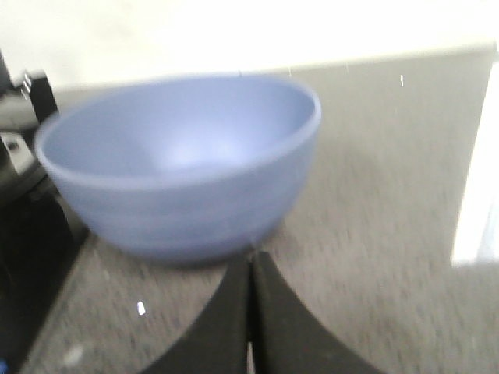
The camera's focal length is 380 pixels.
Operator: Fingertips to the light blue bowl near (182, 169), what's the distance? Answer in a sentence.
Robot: From the end effector fingertips to the light blue bowl near (182, 169) it is 0.169 m.
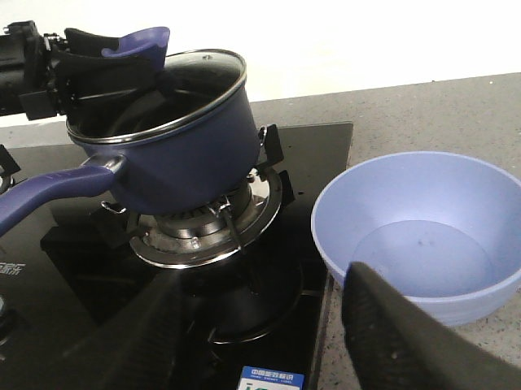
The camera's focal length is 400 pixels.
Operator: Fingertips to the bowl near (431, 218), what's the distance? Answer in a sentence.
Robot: From the end effector fingertips to the bowl near (431, 218) it is 0.265 m.
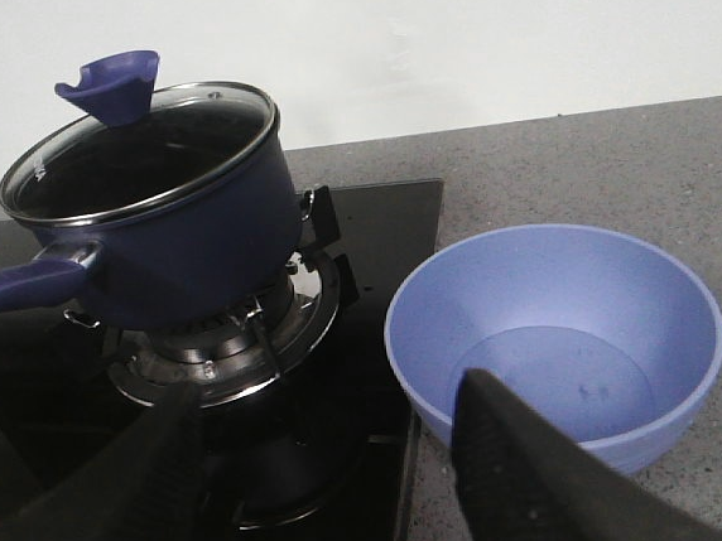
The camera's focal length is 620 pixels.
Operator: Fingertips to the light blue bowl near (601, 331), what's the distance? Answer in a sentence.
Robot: From the end effector fingertips to the light blue bowl near (601, 331) it is 0.269 m.
